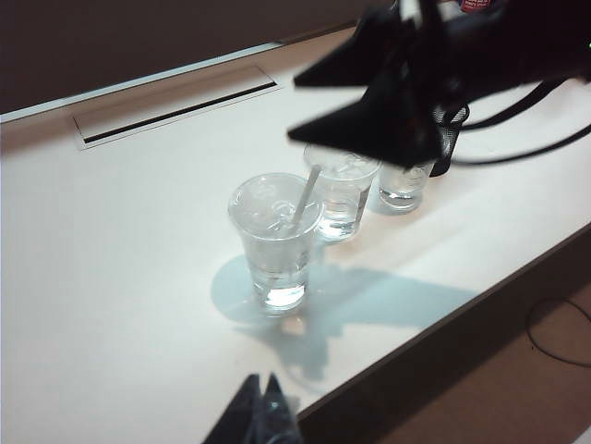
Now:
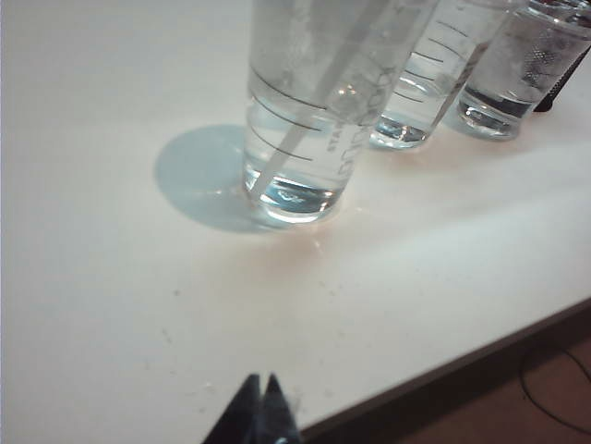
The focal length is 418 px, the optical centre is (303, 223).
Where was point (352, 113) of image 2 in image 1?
[294, 270]
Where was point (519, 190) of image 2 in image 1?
[416, 249]
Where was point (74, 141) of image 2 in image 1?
[168, 290]
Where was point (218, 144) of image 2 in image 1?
[239, 269]
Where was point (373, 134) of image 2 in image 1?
[324, 235]
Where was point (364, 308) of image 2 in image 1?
[324, 349]
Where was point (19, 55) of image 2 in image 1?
[122, 240]
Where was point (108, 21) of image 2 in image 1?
[159, 195]
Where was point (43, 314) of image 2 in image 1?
[184, 384]
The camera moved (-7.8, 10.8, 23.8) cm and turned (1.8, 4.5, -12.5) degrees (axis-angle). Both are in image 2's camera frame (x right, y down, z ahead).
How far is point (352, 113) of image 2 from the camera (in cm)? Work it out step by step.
Match in image 1: (294, 270)
Lens distortion: small
Corrected for the turn = (294, 270) rotated by (-1.8, -4.5, 12.5) degrees = (250, 277)
Shift in y = 277 − 113 = 164 px
Pixels from centre = 277 − 223 = 54 px
Depth = (focal length × move down − pixels from centre × move ahead) / shift = (418 × 10.8 − 54 × 23.8) / 164 = (4514.4 − 1285.2) / 164 = 3229.2 / 164 = 19.7 cm
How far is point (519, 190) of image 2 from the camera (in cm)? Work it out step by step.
Match in image 1: (416, 249)
Lens distortion: small
Corrected for the turn = (416, 249) rotated by (-1.8, -4.5, 12.5) degrees = (372, 282)
Shift in x = 372 − 519 = -147 px
Pixels from centre = 372 − 303 = 69 px
Depth = (focal length × move right − pixels from centre × move ahead) / shift = (418 × (-7.8) − 69 × 23.8) / (-147) = (-3260.4 − 1642.2) / (-147) = -4902.6 / (-147) = 33.4 cm
